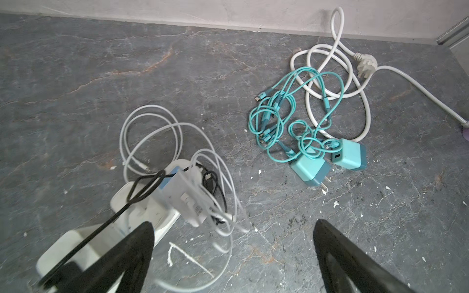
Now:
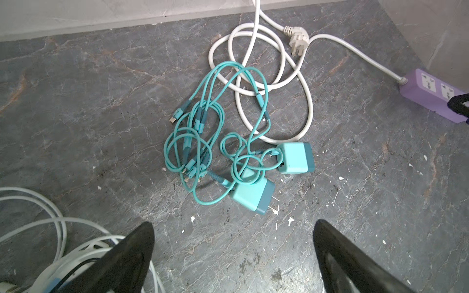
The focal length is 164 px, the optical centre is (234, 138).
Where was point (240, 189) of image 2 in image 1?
[303, 159]
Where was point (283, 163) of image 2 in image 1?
[340, 155]
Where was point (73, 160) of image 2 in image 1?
[191, 106]
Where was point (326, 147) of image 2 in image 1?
[378, 158]
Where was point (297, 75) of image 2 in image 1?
[360, 93]
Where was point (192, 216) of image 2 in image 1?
[259, 170]
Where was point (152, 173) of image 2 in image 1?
[237, 130]
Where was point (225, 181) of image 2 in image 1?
[291, 151]
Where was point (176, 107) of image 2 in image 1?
[261, 91]
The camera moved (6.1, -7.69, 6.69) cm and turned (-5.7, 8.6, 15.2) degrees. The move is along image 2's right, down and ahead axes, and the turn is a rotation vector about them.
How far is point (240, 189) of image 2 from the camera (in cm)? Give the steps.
Same point in image 1: (303, 159)
Lens distortion: small
Without the rotation = (303, 159) rotated by (5.7, -8.6, -15.2) degrees = (276, 127)
Disparity in y = 127 - 189 = -62 px
Pixels from centre = 127 - 138 = -11 px
Depth = (focal length · move down - pixels from centre · move ahead) / disparity = (164 · (-7.69) - (-11) · 6.69) / (-62) = (-1261.16 - (-73.59)) / (-62) = -1187.57 / (-62) = 19.2 cm
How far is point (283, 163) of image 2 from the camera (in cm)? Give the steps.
Same point in image 1: (340, 155)
Lens distortion: small
Without the rotation = (340, 155) rotated by (5.7, -8.6, -15.2) degrees = (307, 115)
Disparity in y = 115 - 163 = -48 px
Pixels from centre = 115 - 138 = -23 px
Depth = (focal length · move down - pixels from centre · move ahead) / disparity = (164 · (-7.69) - (-23) · 6.69) / (-48) = (-1261.16 - (-153.87)) / (-48) = -1107.29 / (-48) = 23.1 cm
